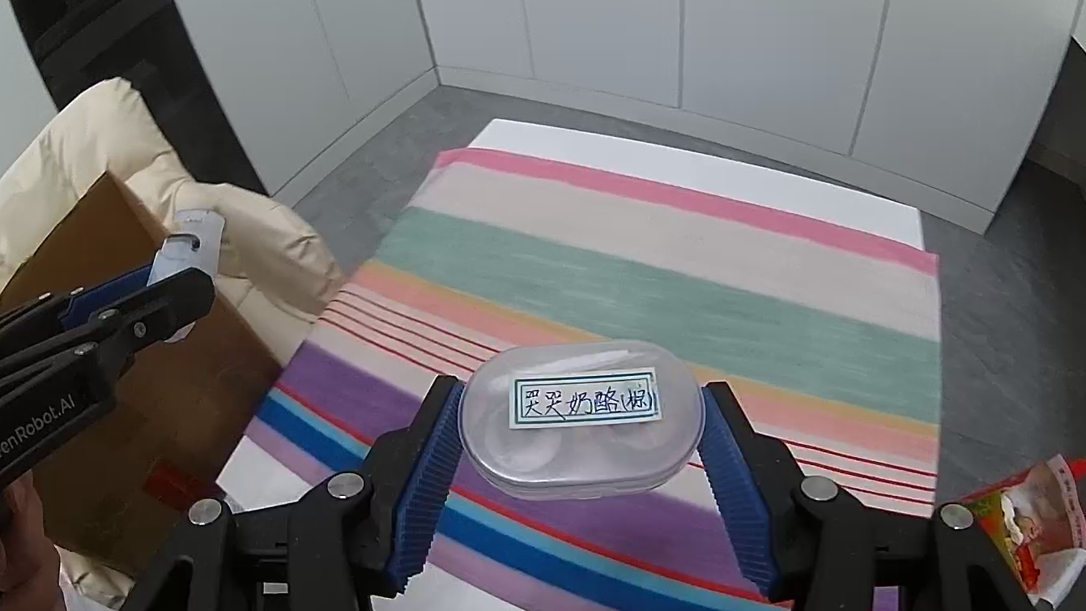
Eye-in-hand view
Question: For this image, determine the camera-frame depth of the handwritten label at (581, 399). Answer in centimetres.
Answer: 11.0 centimetres or so.

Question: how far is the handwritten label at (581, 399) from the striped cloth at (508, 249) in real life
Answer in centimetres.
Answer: It's about 38.0 centimetres.

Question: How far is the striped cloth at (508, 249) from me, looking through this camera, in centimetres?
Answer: About 48.2 centimetres from the camera.

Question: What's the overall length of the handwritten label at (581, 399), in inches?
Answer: Roughly 1.3 inches.

